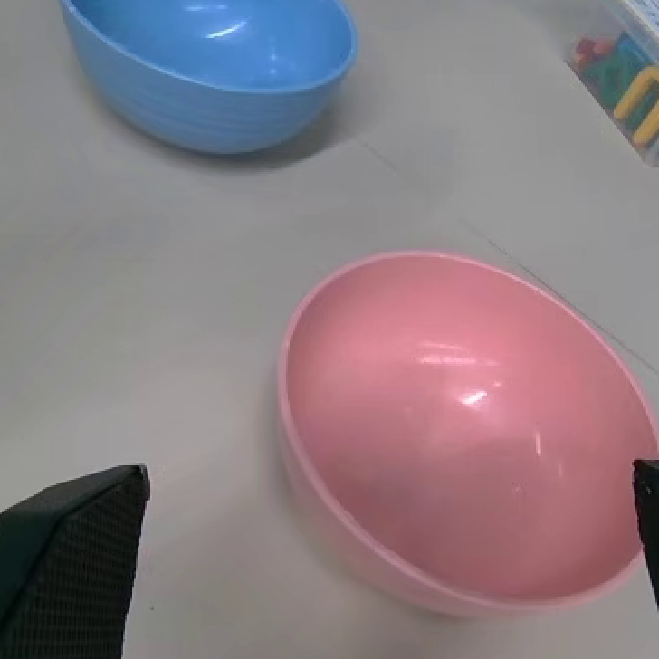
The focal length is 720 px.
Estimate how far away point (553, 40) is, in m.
0.547
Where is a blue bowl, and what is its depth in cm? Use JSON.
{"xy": [216, 62], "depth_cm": 36.5}
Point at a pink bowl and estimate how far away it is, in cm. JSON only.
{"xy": [466, 429], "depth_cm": 28.1}
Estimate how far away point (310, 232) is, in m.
0.334
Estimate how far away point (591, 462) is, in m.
0.267
